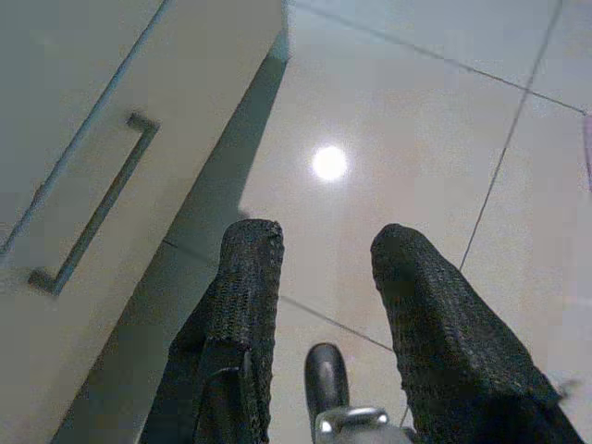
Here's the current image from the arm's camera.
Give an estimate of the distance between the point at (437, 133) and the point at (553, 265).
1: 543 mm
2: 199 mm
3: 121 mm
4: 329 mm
4
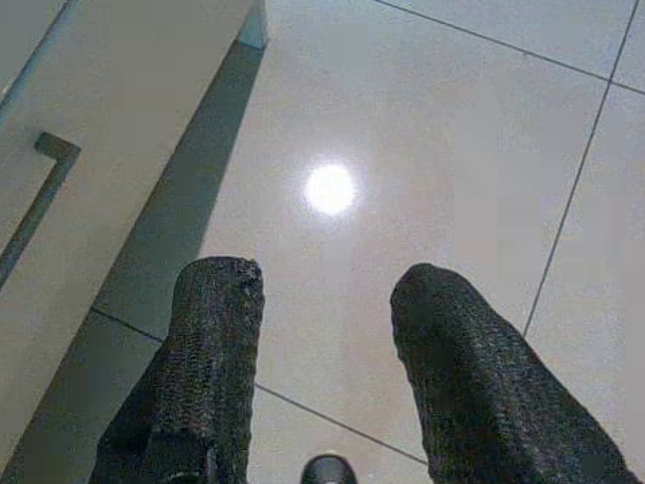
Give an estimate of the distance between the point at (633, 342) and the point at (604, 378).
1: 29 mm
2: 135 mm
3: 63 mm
3
